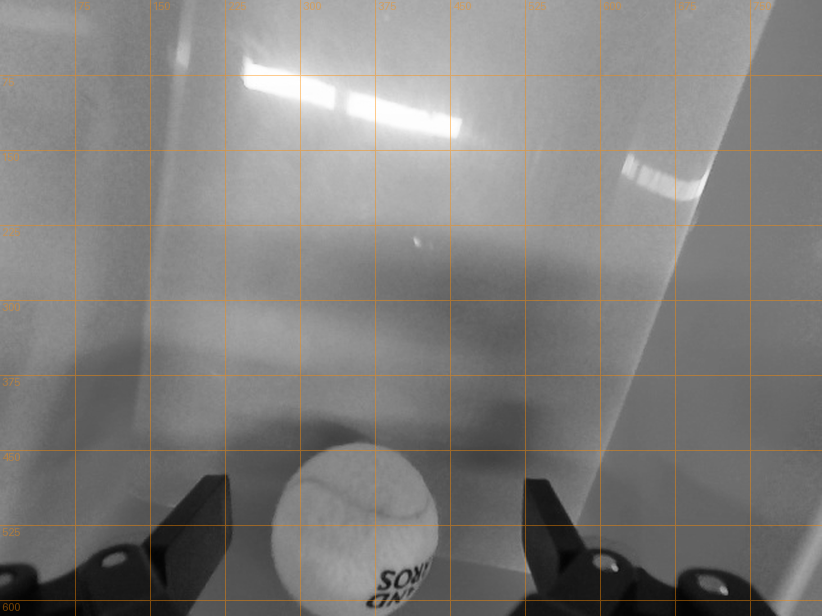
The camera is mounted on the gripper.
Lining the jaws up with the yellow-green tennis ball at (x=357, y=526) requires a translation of 1.0 centimetres to the left and 2.3 centimetres down.
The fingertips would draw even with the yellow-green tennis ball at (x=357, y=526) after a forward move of 1.8 centimetres.
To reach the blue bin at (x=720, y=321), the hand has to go right.
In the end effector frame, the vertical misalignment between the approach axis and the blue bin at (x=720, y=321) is 5.1 centimetres up.
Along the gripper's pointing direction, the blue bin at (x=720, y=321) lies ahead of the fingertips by 3.5 centimetres.
